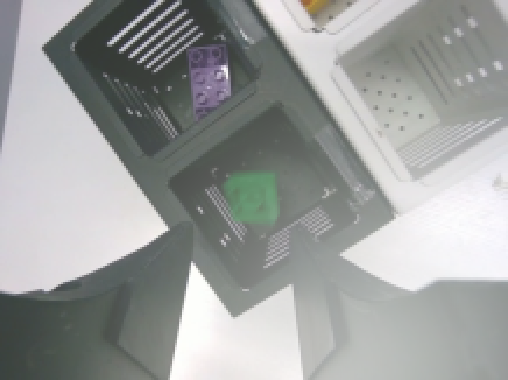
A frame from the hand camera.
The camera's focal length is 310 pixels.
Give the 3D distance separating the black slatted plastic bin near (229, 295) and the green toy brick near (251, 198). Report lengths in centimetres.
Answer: 9.0 cm.
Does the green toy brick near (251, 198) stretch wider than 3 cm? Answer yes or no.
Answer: Yes.
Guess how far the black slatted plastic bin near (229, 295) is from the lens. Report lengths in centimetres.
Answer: 17.5 cm.
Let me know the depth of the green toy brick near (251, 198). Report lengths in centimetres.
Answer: 24.6 cm.
